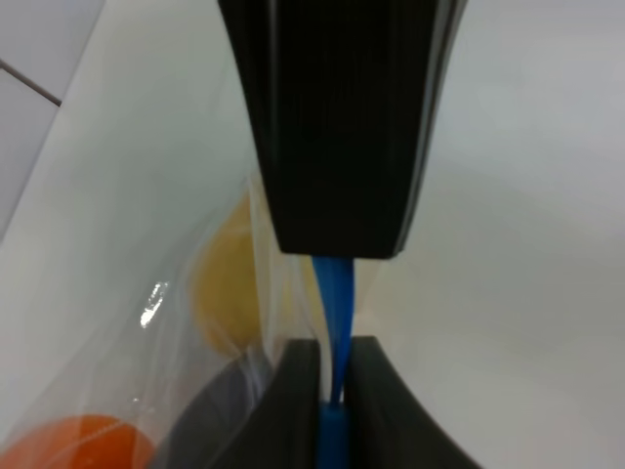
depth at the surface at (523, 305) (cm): 26
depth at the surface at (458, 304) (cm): 27
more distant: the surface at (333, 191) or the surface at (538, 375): surface at (538, 375)
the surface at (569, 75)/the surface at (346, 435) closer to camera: surface at (346, 435)
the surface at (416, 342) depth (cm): 27
